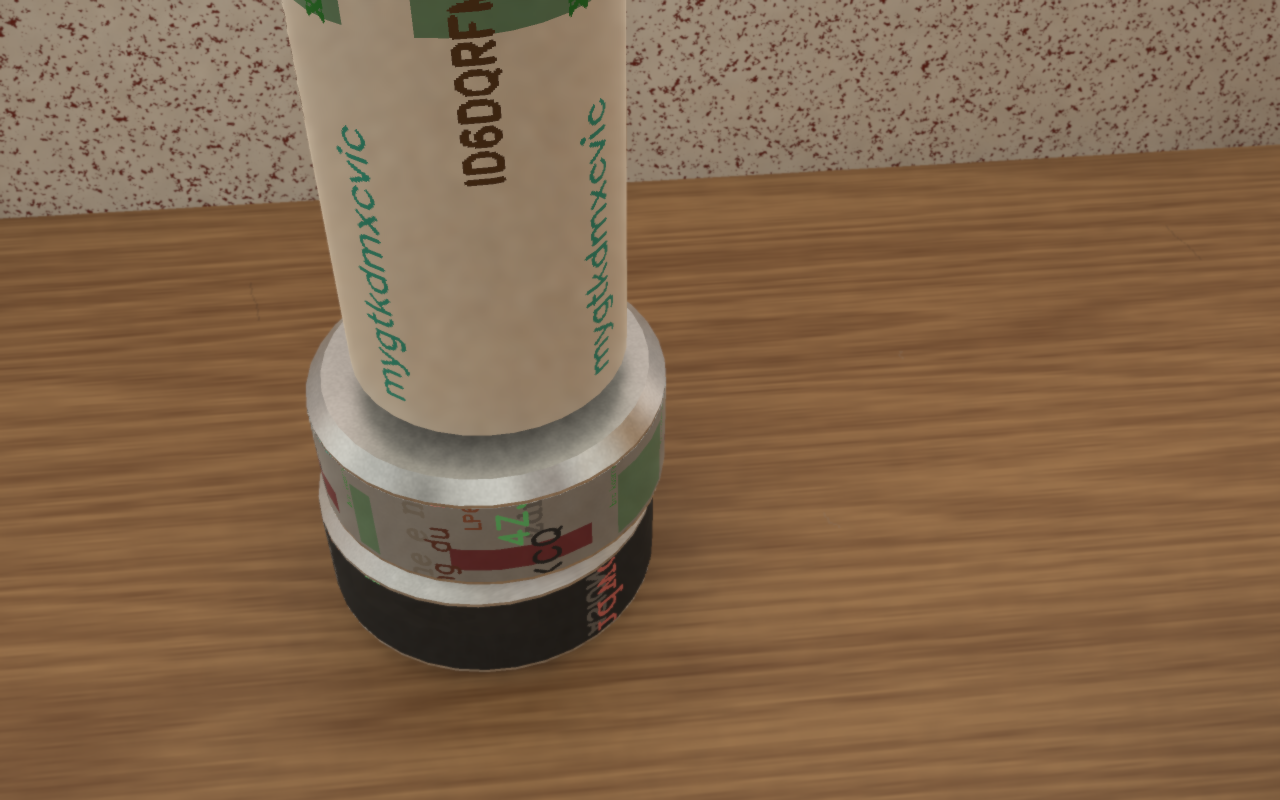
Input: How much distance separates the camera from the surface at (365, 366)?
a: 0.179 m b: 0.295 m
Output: b
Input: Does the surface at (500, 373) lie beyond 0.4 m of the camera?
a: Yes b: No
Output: b
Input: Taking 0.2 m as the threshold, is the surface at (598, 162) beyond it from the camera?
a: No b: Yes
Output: b
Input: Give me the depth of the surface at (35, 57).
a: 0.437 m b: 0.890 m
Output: a
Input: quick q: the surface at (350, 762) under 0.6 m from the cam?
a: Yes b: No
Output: a
